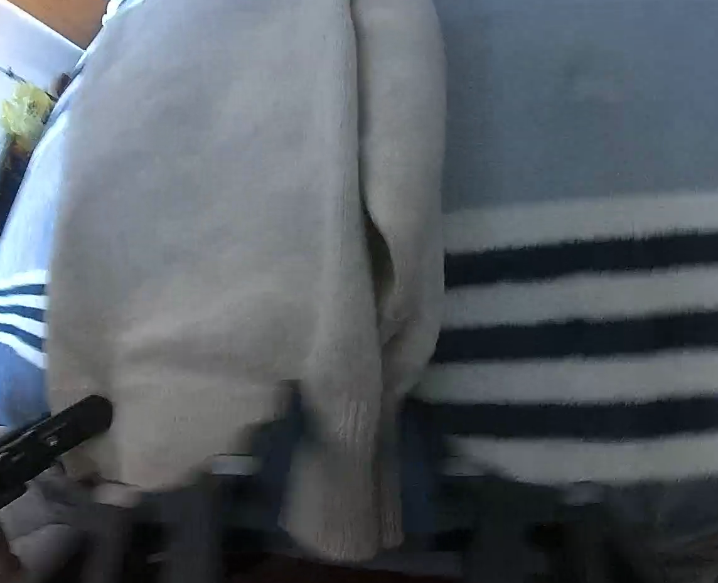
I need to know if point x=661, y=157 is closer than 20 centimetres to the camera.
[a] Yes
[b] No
a

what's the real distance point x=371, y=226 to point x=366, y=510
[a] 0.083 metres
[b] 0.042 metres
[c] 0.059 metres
a

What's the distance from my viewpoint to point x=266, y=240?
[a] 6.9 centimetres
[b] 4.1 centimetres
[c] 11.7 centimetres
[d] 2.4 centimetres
c

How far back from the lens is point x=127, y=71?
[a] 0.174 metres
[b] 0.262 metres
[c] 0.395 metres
a

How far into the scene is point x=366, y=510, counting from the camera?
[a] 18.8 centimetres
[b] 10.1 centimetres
b

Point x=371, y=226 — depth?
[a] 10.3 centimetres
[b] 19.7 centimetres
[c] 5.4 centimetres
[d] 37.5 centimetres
a

